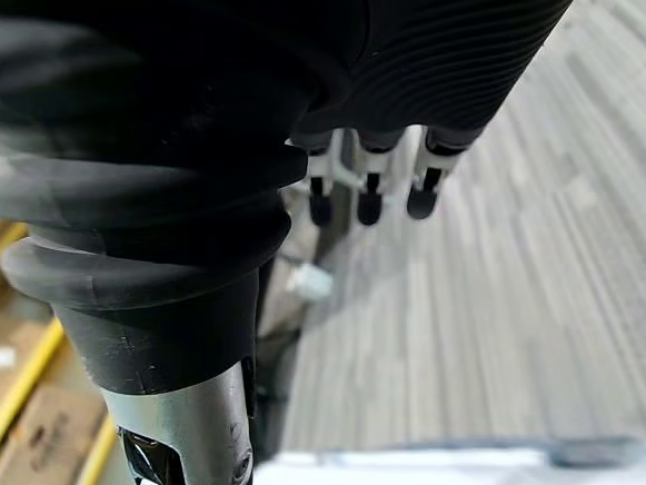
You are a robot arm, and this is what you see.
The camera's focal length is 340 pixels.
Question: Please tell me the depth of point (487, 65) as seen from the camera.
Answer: 7.4 cm

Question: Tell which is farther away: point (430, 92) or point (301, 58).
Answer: point (430, 92)

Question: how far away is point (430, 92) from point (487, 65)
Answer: 1.2 cm

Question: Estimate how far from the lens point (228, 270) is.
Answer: 6.4 cm

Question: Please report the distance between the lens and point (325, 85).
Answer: 6.4 cm

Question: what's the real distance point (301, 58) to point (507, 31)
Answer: 4.2 cm

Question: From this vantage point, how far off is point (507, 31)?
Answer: 6.7 cm

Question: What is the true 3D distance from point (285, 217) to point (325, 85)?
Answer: 2.8 cm

